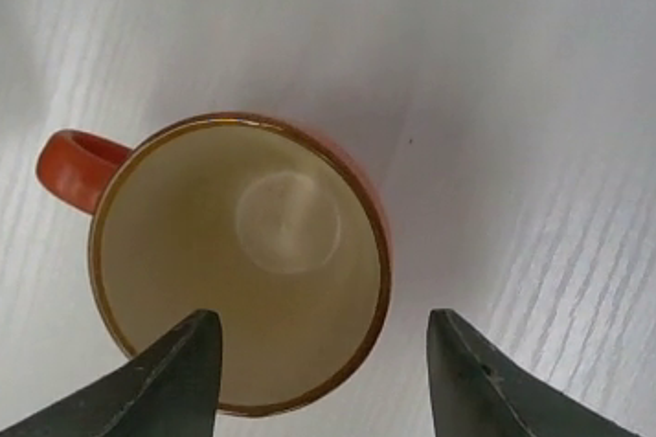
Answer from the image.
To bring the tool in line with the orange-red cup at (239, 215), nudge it left.
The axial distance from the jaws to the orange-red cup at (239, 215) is 4.8 centimetres.
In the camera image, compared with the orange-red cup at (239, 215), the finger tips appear lower.
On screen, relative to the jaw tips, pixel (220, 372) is lower.
